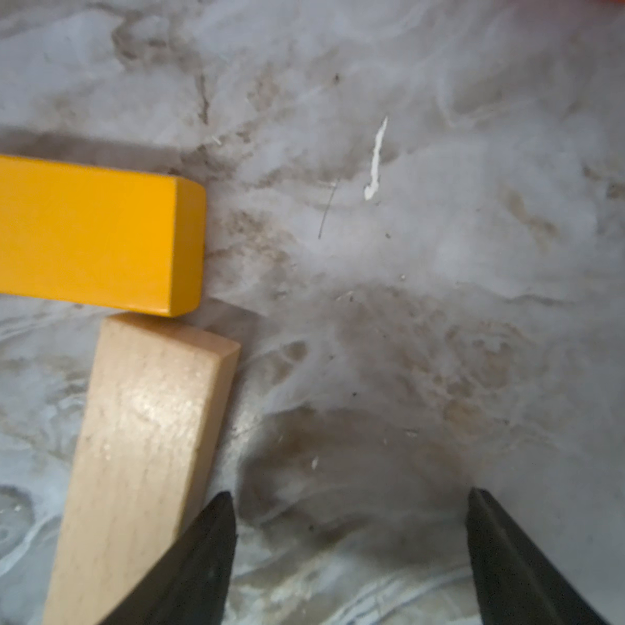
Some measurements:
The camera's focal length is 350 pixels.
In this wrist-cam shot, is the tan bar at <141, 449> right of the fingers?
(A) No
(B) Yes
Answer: (A)
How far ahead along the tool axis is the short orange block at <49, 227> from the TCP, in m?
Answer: 0.014 m
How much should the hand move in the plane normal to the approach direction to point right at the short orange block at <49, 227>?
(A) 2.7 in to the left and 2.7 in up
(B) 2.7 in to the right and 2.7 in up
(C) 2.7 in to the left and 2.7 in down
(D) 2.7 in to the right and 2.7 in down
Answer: (A)
